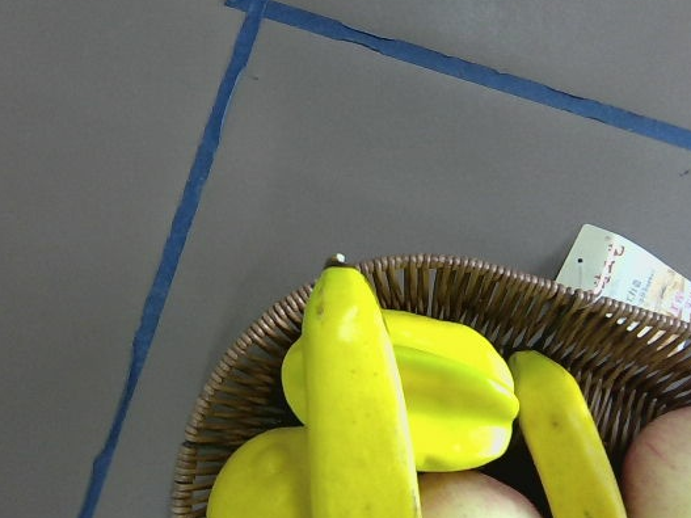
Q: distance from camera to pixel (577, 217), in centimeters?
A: 32.0
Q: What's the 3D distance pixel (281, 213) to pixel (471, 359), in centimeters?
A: 12.7
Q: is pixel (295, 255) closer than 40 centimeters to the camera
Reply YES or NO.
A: YES
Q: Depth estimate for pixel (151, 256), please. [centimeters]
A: 32.0
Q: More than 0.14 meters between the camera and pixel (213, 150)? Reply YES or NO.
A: YES
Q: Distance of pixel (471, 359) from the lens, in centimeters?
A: 25.7
